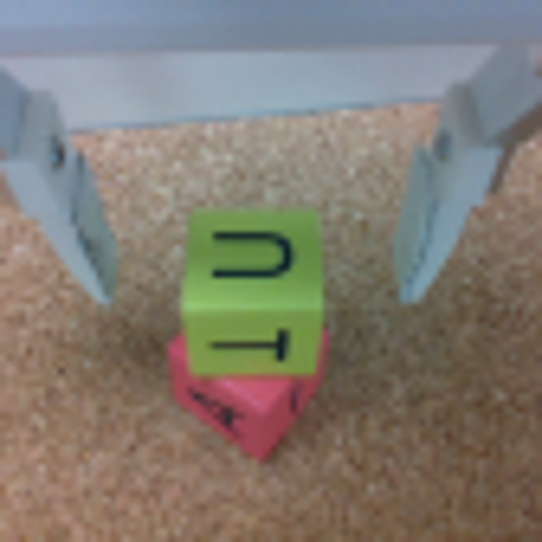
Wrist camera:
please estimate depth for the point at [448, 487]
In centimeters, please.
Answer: around 20.8 centimeters
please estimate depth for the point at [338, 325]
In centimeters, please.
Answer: around 24.1 centimeters
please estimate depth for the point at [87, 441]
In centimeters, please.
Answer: around 21.3 centimeters
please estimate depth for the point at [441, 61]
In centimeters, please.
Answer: around 29.5 centimeters
